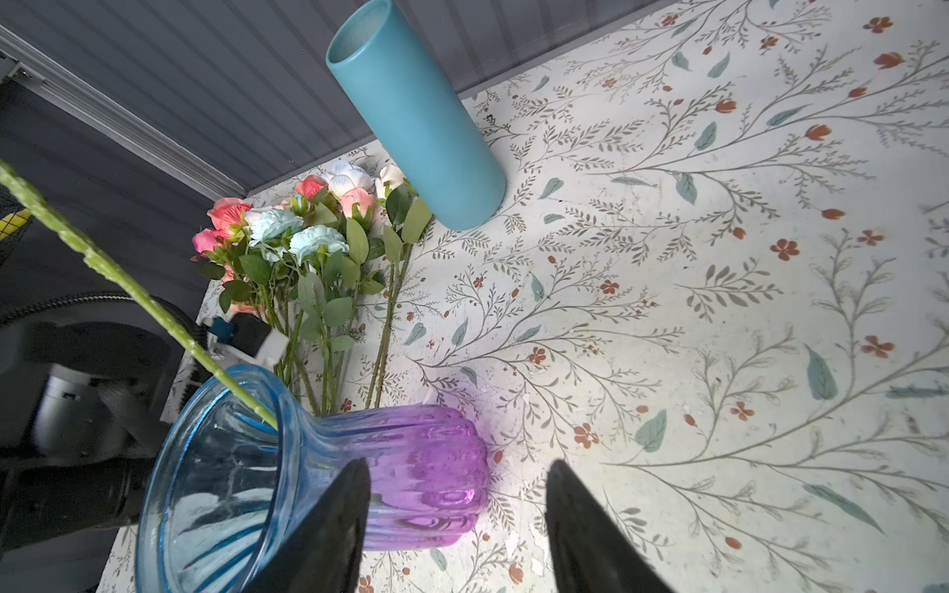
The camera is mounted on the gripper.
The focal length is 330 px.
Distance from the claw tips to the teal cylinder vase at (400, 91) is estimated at 27.4 centimetres.
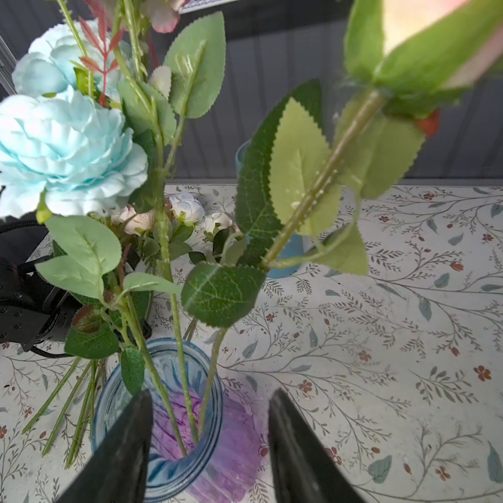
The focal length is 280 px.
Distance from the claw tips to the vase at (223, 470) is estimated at 22.6 centimetres.
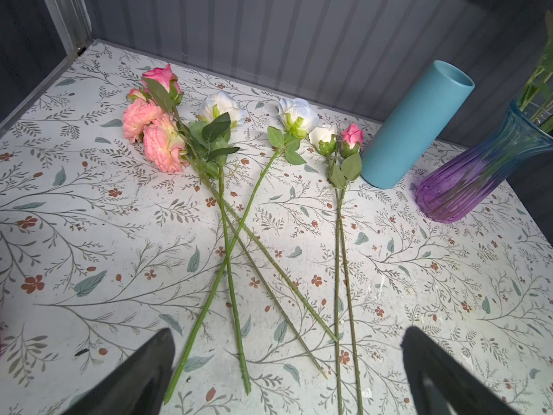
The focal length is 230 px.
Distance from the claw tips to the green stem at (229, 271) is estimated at 21.8 centimetres.
